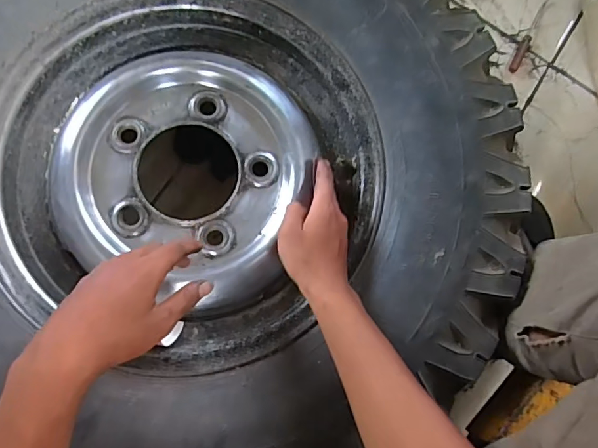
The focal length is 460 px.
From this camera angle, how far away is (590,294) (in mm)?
369

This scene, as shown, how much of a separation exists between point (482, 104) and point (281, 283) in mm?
312

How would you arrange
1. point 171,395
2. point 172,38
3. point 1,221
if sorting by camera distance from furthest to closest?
1. point 172,38
2. point 1,221
3. point 171,395

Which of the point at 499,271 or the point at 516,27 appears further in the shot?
the point at 516,27

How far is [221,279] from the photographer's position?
0.511 metres

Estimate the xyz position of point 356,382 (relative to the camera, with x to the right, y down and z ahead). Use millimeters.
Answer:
(50, 139, 397)

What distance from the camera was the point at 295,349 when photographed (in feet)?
1.576

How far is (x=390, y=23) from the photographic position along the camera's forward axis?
1.708 feet

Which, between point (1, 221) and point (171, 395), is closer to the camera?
point (171, 395)

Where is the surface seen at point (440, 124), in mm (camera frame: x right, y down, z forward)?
(157, -110, 506)

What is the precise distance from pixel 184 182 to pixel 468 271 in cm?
42.4

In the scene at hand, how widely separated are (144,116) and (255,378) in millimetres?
323

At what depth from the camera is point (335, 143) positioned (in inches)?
22.74

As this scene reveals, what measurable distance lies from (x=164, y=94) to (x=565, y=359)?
501mm

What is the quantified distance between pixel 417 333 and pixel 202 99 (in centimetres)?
36.1

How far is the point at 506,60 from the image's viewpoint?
0.746m

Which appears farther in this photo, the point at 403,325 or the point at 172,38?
the point at 172,38

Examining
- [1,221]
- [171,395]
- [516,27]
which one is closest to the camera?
[171,395]

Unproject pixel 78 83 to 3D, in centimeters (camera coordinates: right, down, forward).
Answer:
(-26.5, -16.9, 57.1)

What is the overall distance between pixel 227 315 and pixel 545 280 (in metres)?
0.349

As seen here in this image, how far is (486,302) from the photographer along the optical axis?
0.505 m

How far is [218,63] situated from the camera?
546 millimetres

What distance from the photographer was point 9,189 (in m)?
0.525
